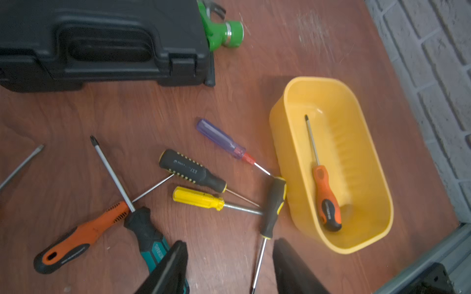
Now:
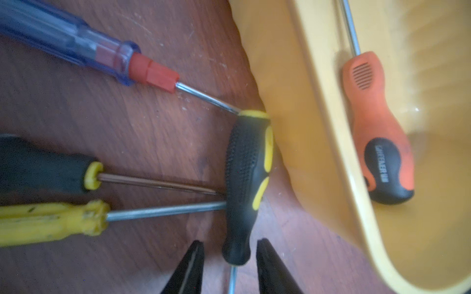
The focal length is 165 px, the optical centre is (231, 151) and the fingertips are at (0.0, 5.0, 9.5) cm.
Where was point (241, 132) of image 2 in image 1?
[275, 184]
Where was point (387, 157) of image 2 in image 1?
[330, 207]
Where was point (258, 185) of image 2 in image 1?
[280, 204]
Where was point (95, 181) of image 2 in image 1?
[225, 189]
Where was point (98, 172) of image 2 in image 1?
[226, 187]
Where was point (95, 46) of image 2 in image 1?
[234, 147]
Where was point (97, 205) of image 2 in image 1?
[221, 198]
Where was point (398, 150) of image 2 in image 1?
[333, 205]
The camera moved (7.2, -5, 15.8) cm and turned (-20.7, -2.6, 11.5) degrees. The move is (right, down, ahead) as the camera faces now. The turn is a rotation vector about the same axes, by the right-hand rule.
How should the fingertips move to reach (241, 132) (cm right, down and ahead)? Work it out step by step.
In image 1: (275, 184)
Lens distortion: small
Without the rotation = (275, 184) rotated by (20.7, 2.6, -11.5) degrees = (283, 114)
Shift in x = 283 - 241 = 42 px
Pixels from centre = 283 - 231 = 52 px
Depth = (focal length * move right - pixels from centre * move ahead) / shift = (165 * 7.2 - 52 * 15.8) / 42 = (1188 - 821.6) / 42 = 366.4 / 42 = 8.7 cm
Right of the camera = (x - centre x) * depth / focal length = (241 - 231) * 8.7 / 165 = 0.5 cm
Down from the camera = (y - centre y) * depth / focal length = (132 - 151) * 8.7 / 165 = -1.0 cm
From the fingertips = (right, down, depth) - fingertips = (0.5, -1.0, 8.7) - (0.0, 5.0, 9.5) = (0.5, -6.0, -0.8) cm
Between the fingers? no
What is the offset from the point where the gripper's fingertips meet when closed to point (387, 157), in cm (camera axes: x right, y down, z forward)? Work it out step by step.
In image 1: (330, 207)
Lens distortion: small
Without the rotation = (330, 207) rotated by (20.7, 2.6, -11.5) degrees = (340, 125)
Shift in x = 340 - 387 = -47 px
Pixels from centre = 340 - 231 = 109 px
Depth = (focal length * move right - pixels from centre * move ahead) / shift = (165 * 7.2 - 109 * 15.8) / (-47) = (1188 - 1722.2) / (-47) = -534.2 / (-47) = 11.4 cm
Right of the camera = (x - centre x) * depth / focal length = (387 - 231) * 11.4 / 165 = 10.8 cm
Down from the camera = (y - centre y) * depth / focal length = (157 - 151) * 11.4 / 165 = 0.4 cm
From the fingertips = (right, down, depth) - fingertips = (10.8, 0.4, 11.4) - (0.0, 5.0, 9.5) = (10.8, -4.6, 1.9) cm
Between the fingers? no
